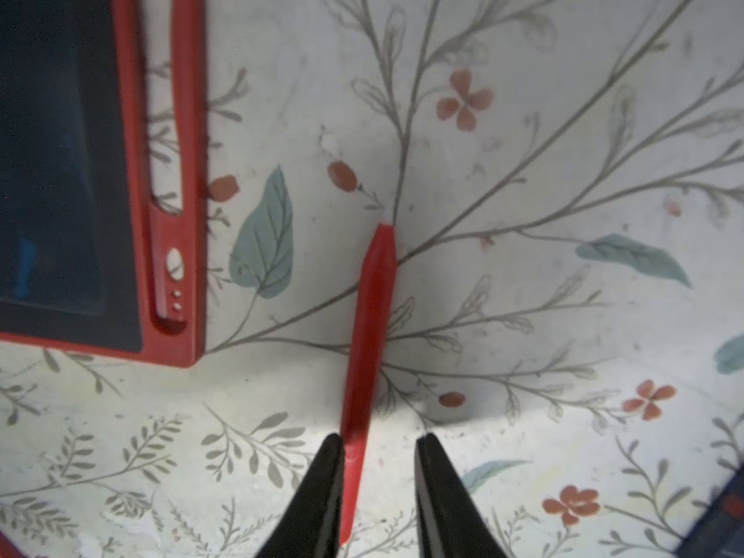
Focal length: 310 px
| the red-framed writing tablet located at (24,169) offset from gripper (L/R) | 8.9 centimetres left |
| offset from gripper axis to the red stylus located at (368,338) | 0.5 centimetres left, then 3.3 centimetres up |
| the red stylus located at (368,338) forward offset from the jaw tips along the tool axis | 0.9 centimetres |
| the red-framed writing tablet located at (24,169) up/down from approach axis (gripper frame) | 7.5 centimetres up |
